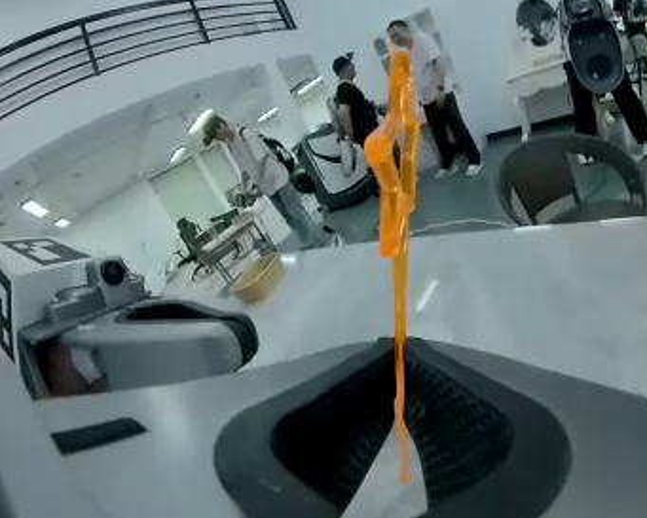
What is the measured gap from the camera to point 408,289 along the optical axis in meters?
0.492

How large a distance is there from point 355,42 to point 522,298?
161.90 inches

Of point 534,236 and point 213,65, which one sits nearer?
point 534,236

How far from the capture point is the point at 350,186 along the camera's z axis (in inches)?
137.60

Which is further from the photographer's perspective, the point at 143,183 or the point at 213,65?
the point at 143,183

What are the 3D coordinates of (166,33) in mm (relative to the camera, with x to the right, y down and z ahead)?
(-2239, -2729, 2959)

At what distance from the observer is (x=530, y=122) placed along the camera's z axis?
2357 mm

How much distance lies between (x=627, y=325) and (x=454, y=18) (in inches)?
139.47

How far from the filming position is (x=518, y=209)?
2.795 feet

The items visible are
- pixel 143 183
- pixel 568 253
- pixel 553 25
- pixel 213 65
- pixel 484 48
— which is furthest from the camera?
pixel 143 183

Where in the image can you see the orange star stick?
(399, 279)

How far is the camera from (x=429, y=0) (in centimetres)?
225.7

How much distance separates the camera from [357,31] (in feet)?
10.048

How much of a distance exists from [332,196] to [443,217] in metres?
1.663

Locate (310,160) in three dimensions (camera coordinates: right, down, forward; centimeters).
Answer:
(-18.8, -115.6, 331.5)

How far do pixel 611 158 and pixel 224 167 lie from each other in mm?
8090

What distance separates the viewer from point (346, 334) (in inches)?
19.37

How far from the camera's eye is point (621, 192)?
1111mm
